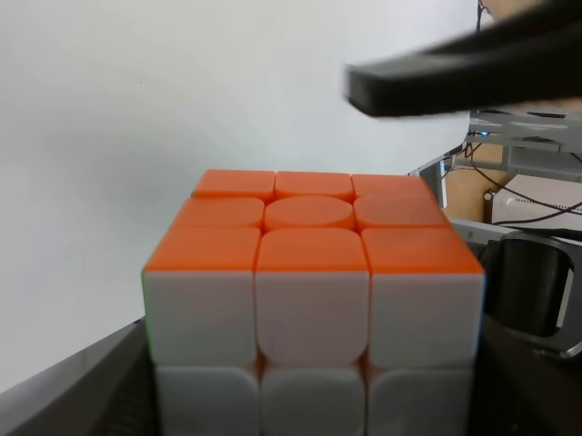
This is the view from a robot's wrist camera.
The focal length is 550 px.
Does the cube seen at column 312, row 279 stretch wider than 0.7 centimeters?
Yep.

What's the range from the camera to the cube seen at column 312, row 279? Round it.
Approximately 8 centimeters.

